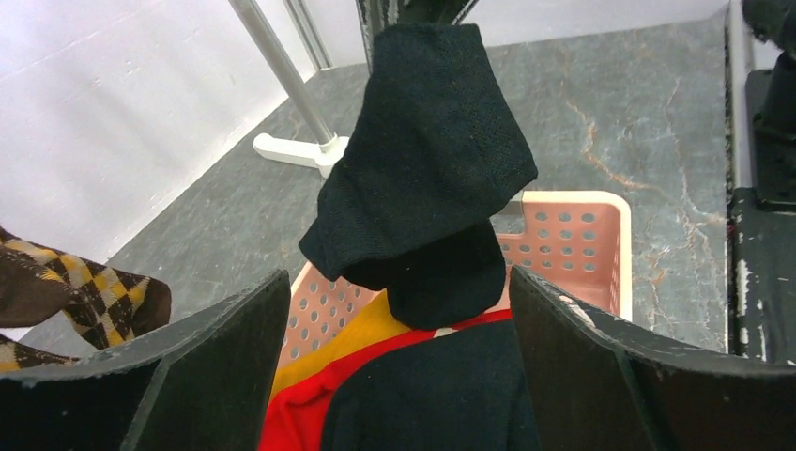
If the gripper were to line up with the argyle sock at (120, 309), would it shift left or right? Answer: left
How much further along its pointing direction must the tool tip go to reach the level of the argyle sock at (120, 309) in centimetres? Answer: 6.6 centimetres
